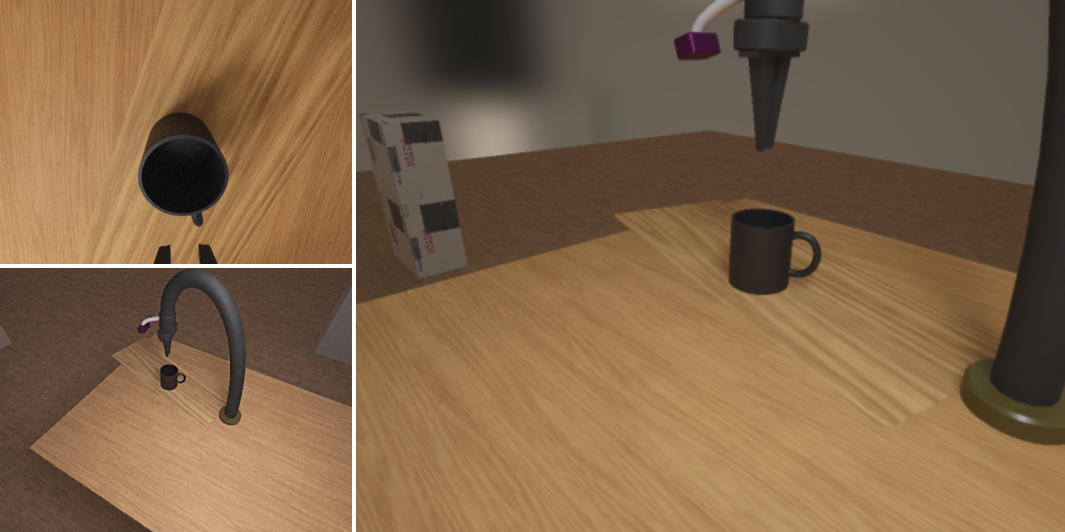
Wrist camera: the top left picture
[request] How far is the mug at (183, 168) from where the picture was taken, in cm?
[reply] approx. 28.5 cm
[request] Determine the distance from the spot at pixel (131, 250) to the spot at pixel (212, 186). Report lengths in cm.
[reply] approx. 18.3 cm
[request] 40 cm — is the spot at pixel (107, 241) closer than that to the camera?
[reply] yes
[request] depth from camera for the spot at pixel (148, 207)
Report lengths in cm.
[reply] approx. 30.5 cm
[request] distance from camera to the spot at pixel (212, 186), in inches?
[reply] approx. 8.8 in
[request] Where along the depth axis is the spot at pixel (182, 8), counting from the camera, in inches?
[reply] approx. 9.3 in
